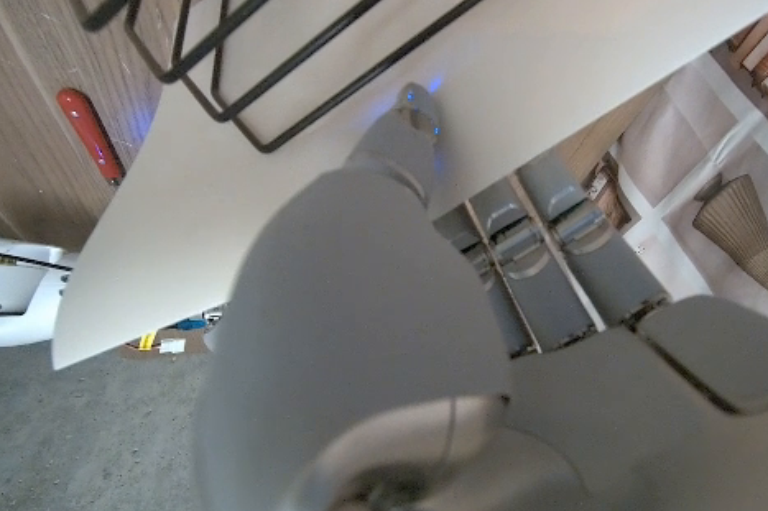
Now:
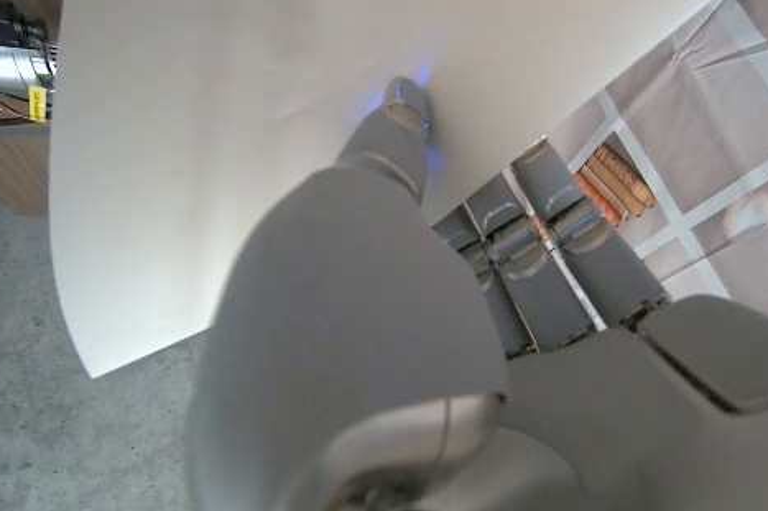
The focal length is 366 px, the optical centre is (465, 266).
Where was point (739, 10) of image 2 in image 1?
out of view
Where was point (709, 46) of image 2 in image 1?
out of view
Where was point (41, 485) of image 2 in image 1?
out of view
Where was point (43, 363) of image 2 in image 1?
out of view
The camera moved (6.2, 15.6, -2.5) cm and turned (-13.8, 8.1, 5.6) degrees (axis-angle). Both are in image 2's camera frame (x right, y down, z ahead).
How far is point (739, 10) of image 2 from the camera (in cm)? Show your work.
Same point in image 1: out of view, so can't triangulate
Estimated depth: about 35.7 cm
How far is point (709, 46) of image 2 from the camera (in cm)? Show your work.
Same point in image 1: out of view, so can't triangulate
Estimated depth: about 38.4 cm
